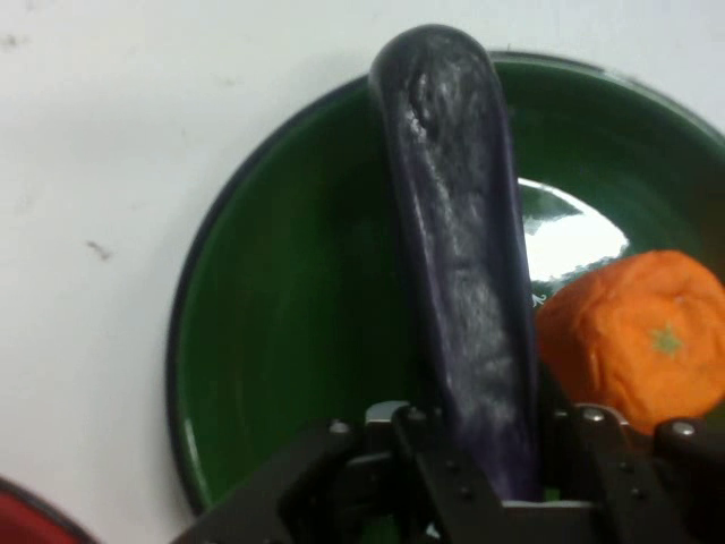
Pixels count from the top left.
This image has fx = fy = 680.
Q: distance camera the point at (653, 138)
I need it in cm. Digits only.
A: 27.2
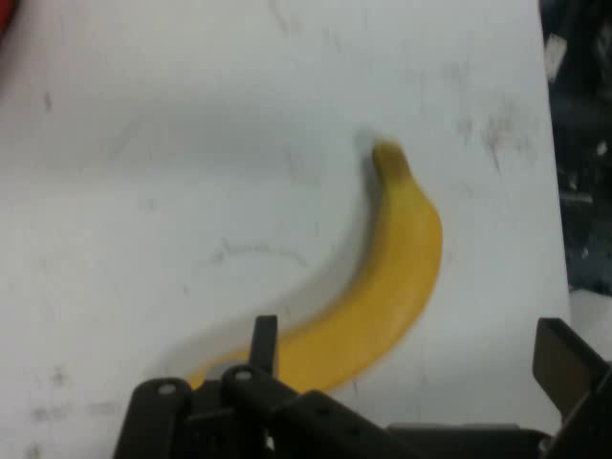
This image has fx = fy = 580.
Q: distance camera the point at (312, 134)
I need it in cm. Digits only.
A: 33.7
